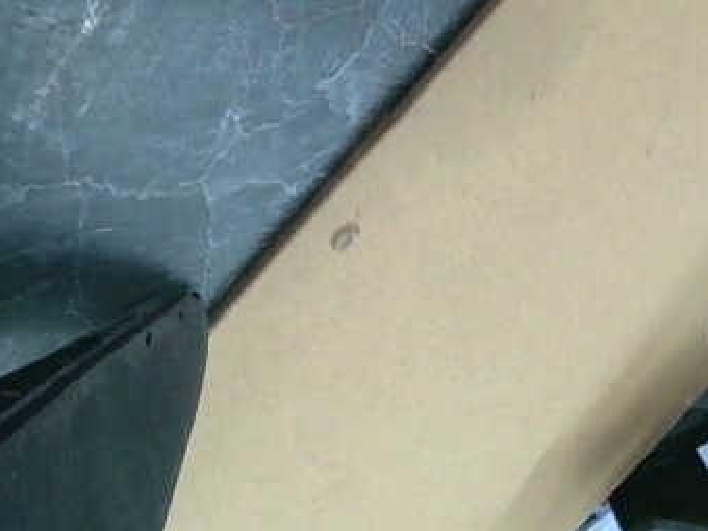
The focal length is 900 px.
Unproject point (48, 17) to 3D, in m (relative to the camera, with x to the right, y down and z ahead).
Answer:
(-0.033, -0.027, 0.100)

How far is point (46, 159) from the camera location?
0.372ft

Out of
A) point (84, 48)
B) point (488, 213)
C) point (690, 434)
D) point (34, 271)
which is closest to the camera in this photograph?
point (84, 48)

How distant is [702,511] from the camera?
1.315ft

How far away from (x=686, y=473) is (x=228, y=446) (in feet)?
0.969

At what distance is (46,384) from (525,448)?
234mm

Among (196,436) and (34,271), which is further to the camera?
(196,436)

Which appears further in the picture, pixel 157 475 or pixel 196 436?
pixel 196 436

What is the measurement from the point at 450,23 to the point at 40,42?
7.1 centimetres

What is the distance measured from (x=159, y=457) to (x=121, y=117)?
5.1cm

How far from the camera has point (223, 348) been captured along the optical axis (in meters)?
0.167

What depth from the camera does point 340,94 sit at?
0.142 meters

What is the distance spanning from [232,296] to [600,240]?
119 mm

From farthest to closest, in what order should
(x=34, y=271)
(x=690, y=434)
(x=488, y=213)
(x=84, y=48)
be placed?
(x=690, y=434) → (x=488, y=213) → (x=34, y=271) → (x=84, y=48)

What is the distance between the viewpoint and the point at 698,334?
0.359 meters

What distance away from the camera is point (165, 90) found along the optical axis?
118mm

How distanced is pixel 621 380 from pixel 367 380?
15.4 centimetres

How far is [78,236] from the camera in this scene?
12.7 cm

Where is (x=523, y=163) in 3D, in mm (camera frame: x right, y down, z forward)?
(36, -22, 189)

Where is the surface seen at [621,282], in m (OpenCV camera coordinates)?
(0.082, 0.005, 0.268)

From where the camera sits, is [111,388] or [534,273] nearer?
[111,388]

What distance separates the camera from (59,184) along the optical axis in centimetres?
11.8

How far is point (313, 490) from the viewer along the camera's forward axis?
0.747 feet
